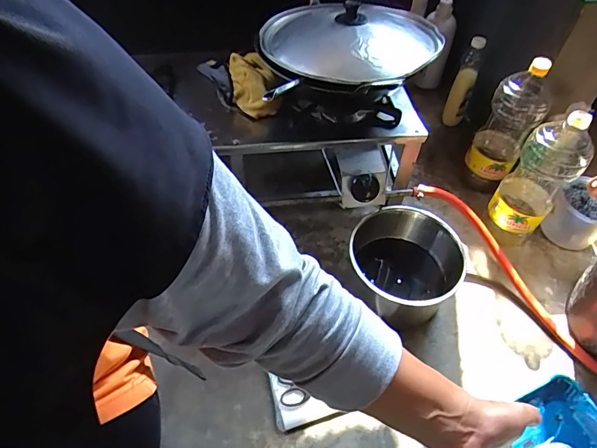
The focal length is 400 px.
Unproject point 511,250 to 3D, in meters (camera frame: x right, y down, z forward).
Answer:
(0.449, 0.056, 0.823)

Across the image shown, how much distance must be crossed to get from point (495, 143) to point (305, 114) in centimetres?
42.4

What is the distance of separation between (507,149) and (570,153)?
16.7cm

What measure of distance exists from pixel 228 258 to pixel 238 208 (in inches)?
1.23

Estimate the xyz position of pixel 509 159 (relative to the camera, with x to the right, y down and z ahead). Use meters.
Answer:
(0.442, -0.135, 0.821)

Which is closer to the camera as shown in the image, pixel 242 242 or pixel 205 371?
pixel 242 242

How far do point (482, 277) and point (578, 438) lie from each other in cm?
31.9

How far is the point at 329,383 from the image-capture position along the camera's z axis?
12.96 inches

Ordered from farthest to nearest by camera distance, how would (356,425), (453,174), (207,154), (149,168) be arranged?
1. (453,174)
2. (356,425)
3. (207,154)
4. (149,168)

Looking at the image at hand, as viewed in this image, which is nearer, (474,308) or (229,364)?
(229,364)

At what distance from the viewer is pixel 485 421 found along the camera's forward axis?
1.161ft

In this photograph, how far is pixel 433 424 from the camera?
0.345 metres

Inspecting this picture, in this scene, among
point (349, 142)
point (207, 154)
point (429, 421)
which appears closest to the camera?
point (207, 154)

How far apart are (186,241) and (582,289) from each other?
736 mm

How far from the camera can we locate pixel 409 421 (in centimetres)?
35.1

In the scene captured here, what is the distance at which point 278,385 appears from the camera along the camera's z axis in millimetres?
640

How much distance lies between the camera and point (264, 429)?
61.4 cm

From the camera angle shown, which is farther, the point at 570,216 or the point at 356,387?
the point at 570,216

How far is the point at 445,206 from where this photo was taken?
0.878 meters

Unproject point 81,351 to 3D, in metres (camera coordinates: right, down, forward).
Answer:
(-0.116, 0.068, 0.223)

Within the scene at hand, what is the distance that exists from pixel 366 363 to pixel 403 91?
2.049 ft

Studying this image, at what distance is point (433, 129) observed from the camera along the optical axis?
1.021 metres

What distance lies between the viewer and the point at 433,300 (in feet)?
1.991
